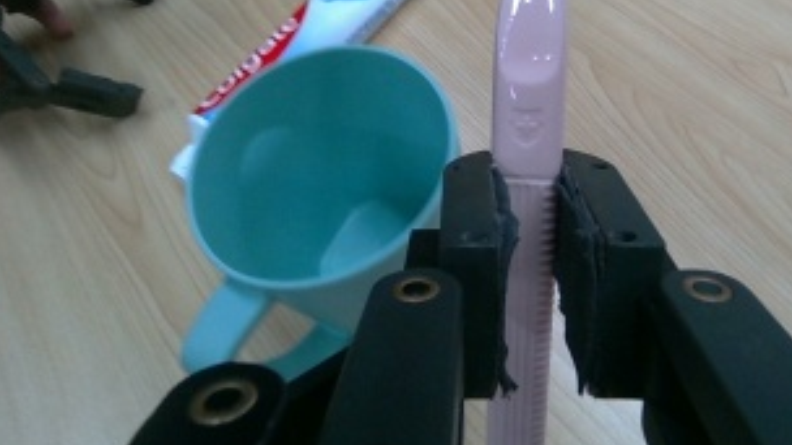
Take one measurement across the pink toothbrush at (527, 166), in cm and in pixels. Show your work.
Actual span ≈ 1.1 cm
Opposite edges: (492, 165), (558, 167)
Apparent span = sqrt((558 - 492)^2 + (167 - 165)^2) = 66 px
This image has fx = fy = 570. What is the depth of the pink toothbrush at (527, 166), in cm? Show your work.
Depth = focal length * actual span / apparent span = 570 * 1.1 / 66 = 9.5 cm
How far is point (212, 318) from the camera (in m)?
0.17
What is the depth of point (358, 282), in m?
0.15
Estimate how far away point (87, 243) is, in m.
0.29
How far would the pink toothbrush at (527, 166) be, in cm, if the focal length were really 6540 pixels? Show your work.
Depth = focal length * actual span / apparent span = 6540 * 1.1 / 66 = 109.0 cm
